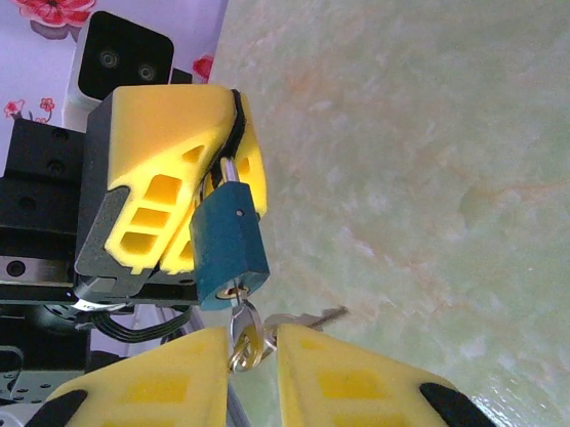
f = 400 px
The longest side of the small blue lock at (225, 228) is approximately 30 millimetres.
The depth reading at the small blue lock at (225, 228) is 100 millimetres.
